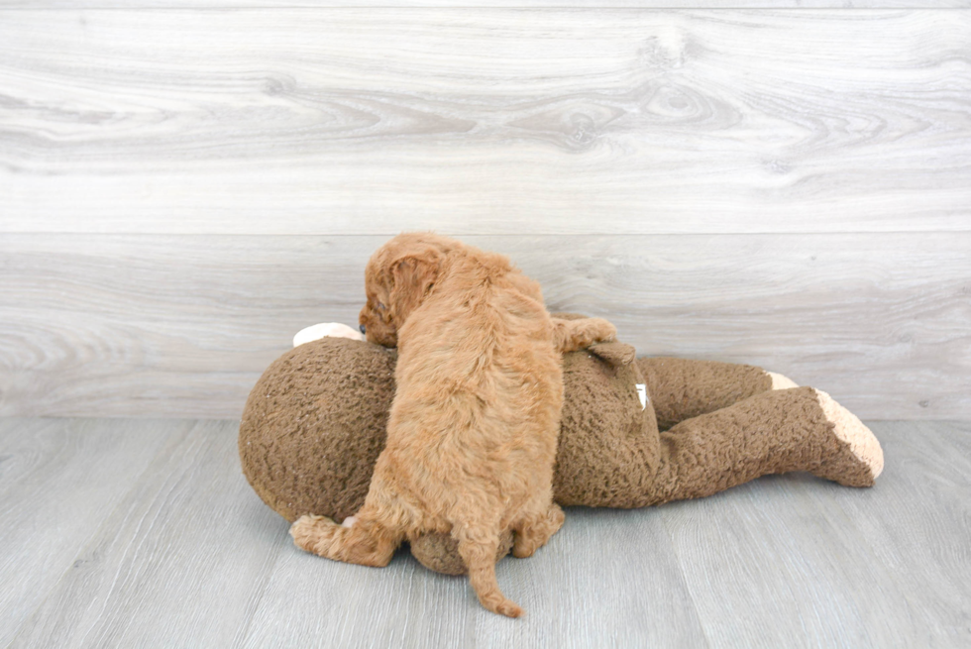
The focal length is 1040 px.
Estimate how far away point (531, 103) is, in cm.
115.6
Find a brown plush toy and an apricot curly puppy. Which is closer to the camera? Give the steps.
Brown plush toy: pixel (595, 443), depth ≈ 103.4 cm
Apricot curly puppy: pixel (460, 409), depth ≈ 91.1 cm
Comparison: 91.1 < 103.4
Answer: apricot curly puppy
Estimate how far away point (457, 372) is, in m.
0.919
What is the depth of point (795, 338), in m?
1.234
